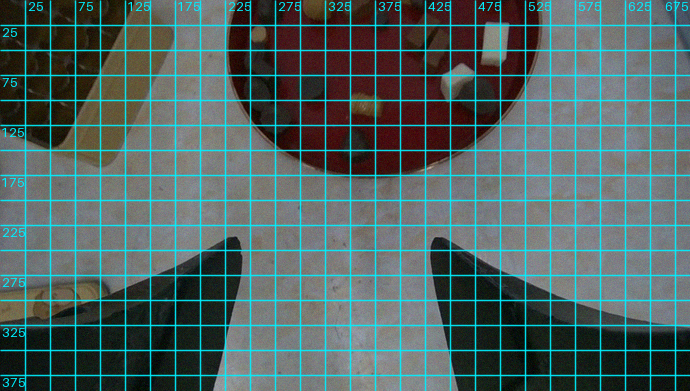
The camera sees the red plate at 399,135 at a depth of 33.9 cm.
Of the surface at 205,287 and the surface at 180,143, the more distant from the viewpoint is the surface at 180,143.
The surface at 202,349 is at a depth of 10.7 cm.
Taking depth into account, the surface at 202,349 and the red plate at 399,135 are 27.3 cm apart.
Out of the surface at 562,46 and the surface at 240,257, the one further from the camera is the surface at 562,46.
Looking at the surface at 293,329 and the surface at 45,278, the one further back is the surface at 45,278.
